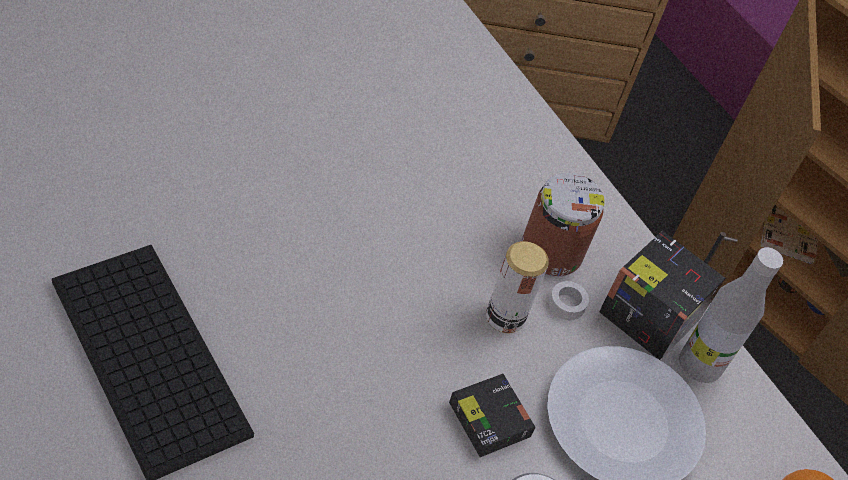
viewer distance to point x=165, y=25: 1.71 m
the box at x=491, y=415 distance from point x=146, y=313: 0.44 m
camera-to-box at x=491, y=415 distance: 1.35 m
